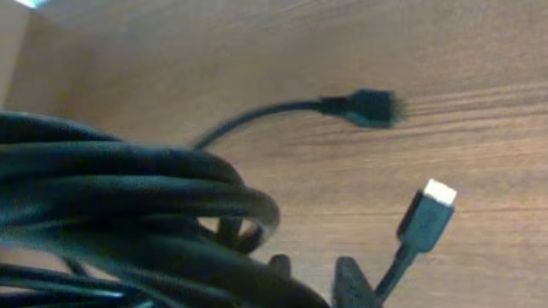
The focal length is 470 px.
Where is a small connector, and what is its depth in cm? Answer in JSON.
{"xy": [369, 108], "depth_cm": 46.3}
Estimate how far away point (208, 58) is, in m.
0.63
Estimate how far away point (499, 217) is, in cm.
36.5
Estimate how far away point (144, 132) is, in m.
0.66
